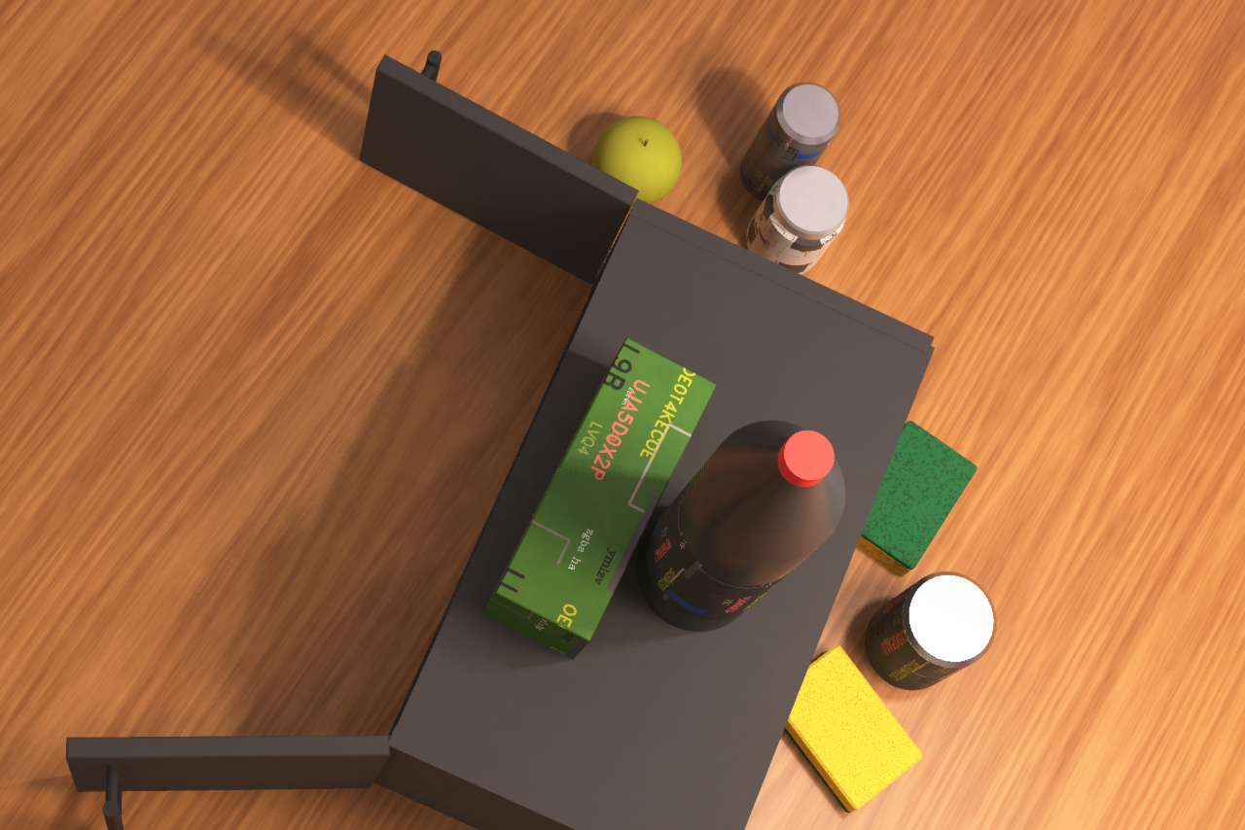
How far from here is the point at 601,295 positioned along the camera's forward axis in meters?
1.678

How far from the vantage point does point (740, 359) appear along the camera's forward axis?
1.684m

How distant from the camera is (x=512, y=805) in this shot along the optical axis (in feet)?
5.171

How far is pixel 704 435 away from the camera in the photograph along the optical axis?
166.2 centimetres

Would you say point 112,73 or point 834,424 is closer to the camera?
point 834,424

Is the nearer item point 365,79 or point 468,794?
point 468,794

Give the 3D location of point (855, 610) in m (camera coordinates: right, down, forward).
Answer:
(0.186, 0.156, 1.834)

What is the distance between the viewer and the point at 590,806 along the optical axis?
5.155 ft

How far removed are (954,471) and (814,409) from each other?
21.2cm

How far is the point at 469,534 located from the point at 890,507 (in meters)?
0.334

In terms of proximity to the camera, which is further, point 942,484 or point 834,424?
point 942,484

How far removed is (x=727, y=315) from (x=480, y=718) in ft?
1.152

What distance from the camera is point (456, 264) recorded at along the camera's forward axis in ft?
6.087

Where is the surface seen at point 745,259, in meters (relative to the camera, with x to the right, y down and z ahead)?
(0.091, -0.116, 1.706)

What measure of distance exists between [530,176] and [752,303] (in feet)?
0.645

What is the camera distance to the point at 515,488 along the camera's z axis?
63.99 inches

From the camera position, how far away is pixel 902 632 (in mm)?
1731
